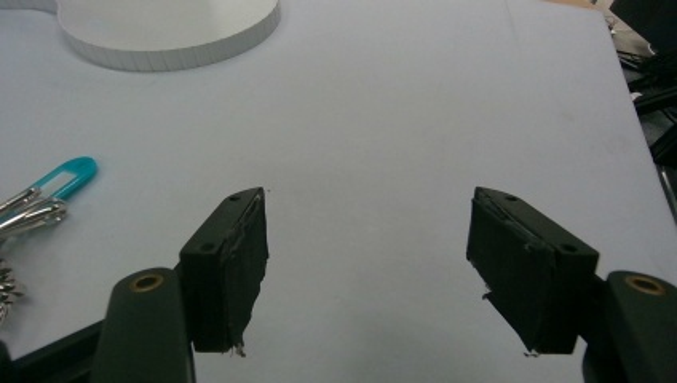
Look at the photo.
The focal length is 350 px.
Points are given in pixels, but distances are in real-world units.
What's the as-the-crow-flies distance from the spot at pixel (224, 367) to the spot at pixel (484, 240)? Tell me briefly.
approx 10.4 cm

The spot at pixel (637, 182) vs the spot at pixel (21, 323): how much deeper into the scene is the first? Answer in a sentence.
Depth difference is 5.9 cm.

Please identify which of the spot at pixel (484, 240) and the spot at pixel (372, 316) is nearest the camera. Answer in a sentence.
The spot at pixel (484, 240) is closest.

